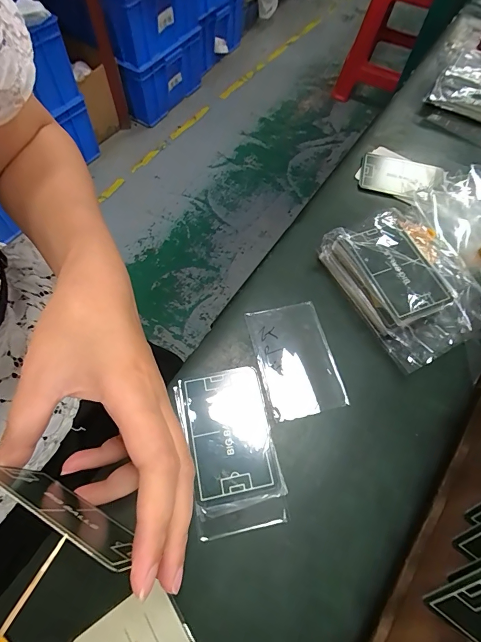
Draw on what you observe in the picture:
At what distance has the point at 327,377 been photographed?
0.858 feet

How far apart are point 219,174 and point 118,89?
1.640ft

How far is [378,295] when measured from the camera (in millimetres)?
275

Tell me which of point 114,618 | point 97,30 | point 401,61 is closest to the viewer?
point 114,618

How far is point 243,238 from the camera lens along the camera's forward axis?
1277mm

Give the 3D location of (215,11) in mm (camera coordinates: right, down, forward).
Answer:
(-106, -1335, 1517)

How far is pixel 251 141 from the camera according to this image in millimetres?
1525

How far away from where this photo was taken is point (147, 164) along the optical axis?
1414 millimetres

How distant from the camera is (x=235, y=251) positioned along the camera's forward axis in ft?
4.03

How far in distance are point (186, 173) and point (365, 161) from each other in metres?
1.20

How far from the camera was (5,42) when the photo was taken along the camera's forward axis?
0.646ft

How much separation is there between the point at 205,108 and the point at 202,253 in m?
0.81

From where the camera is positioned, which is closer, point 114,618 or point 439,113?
point 114,618

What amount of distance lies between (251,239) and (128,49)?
81.5cm

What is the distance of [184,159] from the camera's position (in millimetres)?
1451

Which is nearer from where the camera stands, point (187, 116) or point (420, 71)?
point (420, 71)

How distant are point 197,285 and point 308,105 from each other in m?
1.10

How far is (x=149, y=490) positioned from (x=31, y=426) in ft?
0.24

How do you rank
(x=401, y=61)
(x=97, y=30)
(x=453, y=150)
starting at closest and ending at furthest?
(x=453, y=150), (x=97, y=30), (x=401, y=61)

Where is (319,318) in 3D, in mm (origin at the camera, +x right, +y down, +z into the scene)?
(64, -2, 286)

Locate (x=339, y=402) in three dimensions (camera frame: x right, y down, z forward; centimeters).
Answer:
(7.2, 5.9, 25.5)

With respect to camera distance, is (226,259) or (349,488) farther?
(226,259)

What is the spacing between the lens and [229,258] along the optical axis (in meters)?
1.21
